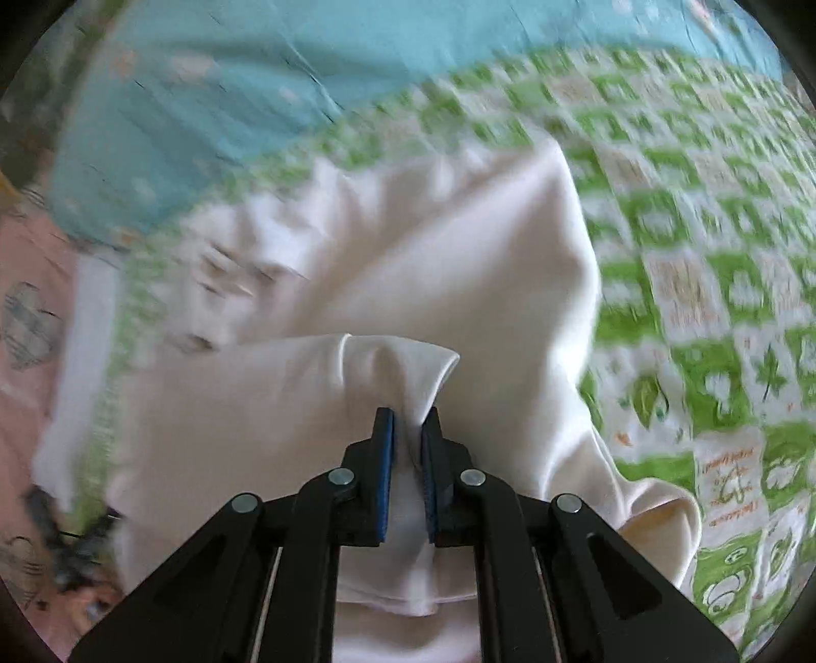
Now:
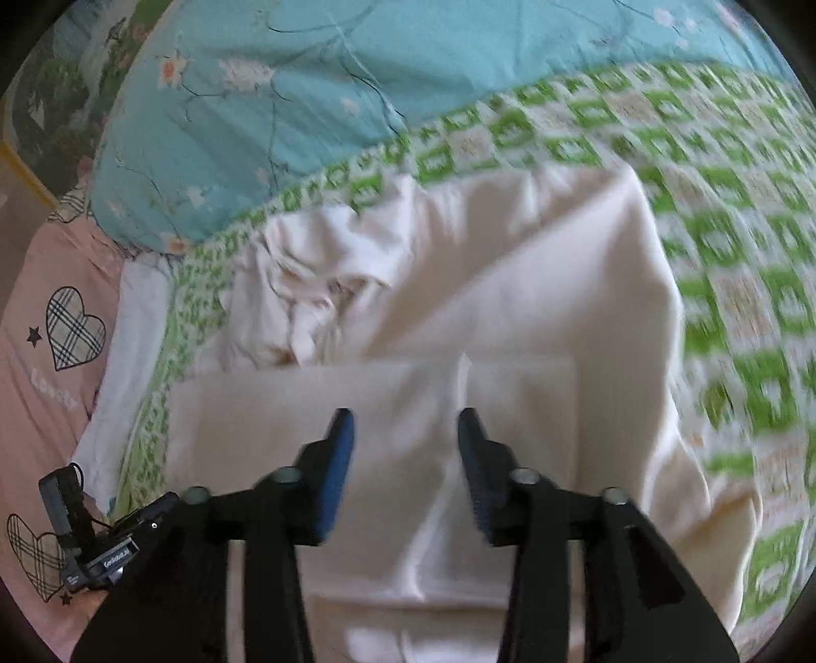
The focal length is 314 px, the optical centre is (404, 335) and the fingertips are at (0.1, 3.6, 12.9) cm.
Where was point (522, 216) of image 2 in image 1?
[433, 196]
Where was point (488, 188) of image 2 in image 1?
[404, 171]
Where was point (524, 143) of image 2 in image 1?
[453, 127]
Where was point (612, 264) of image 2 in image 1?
[522, 241]
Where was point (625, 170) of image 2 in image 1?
[551, 148]
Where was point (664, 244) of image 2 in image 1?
[590, 223]
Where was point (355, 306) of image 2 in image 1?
[273, 293]
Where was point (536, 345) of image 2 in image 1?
[435, 325]
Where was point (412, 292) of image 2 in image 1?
[326, 278]
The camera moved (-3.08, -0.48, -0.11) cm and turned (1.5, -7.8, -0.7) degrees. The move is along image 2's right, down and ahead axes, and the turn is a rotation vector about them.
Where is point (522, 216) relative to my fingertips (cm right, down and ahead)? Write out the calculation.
Same point in image 1: (433, 196)
Lens distortion: too large to triangulate
Depth by eye ≈ 17.6 cm
Right of the camera ≈ 7.3 cm
Down from the camera ≈ -7.4 cm
From the fingertips = (right, down, depth) - fingertips = (7.3, -7.4, 17.6) - (0.1, 3.6, 12.9) = (7.2, -11.0, 4.7) cm
Would closing now pinch that exact spot? no
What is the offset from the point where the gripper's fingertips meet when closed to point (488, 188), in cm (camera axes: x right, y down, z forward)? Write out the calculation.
Same point in image 1: (404, 171)
Lens distortion: too large to triangulate
Depth by eye ≈ 20.2 cm
Right of the camera ≈ 6.0 cm
Down from the camera ≈ -10.6 cm
From the fingertips = (right, down, depth) - fingertips = (6.0, -10.6, 20.2) - (0.1, 3.6, 12.9) = (5.9, -14.2, 7.3) cm
Would closing now pinch that exact spot? no
